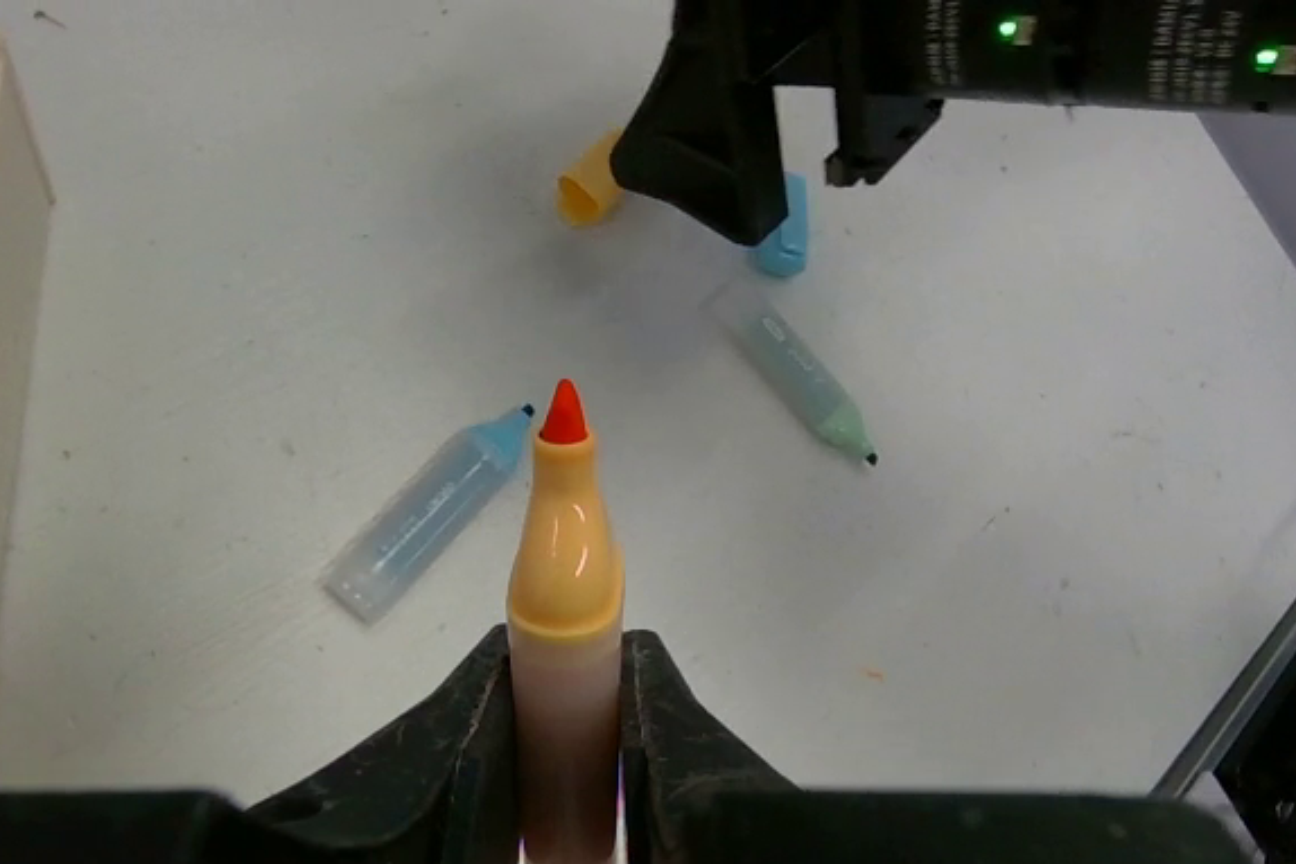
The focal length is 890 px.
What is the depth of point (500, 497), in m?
0.34
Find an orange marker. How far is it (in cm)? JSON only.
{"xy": [565, 589], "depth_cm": 10.3}
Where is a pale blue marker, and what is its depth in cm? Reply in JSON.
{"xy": [430, 515], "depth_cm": 31.9}
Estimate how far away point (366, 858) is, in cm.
4.3
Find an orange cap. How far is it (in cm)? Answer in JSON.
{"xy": [588, 186], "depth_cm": 36.6}
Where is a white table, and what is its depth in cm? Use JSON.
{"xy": [1032, 677], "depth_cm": 42.1}
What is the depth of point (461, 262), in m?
0.36
